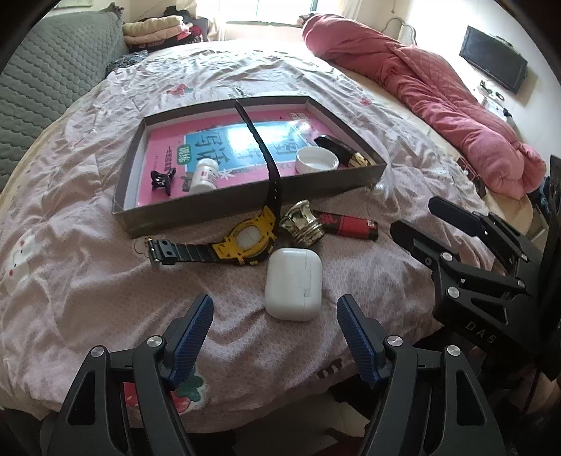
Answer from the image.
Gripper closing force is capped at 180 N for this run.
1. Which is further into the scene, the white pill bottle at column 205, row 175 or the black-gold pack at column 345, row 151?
the black-gold pack
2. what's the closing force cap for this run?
180 N
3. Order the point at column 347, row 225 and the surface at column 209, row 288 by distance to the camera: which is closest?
the surface at column 209, row 288
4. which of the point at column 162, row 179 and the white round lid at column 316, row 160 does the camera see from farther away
the white round lid
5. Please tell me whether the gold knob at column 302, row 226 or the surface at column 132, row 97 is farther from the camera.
the surface at column 132, row 97
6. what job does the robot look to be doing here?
Seemingly picking up or sorting small items
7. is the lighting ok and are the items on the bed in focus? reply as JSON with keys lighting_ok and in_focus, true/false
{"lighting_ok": true, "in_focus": true}
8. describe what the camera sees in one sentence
Black gripper fingers and another black robotic gripper are over a bed with a patterned sheet, where a dark-rimmed tray with a pink and blue inside sits among small items including a watch, a shiny metal knob and a white rounded object.
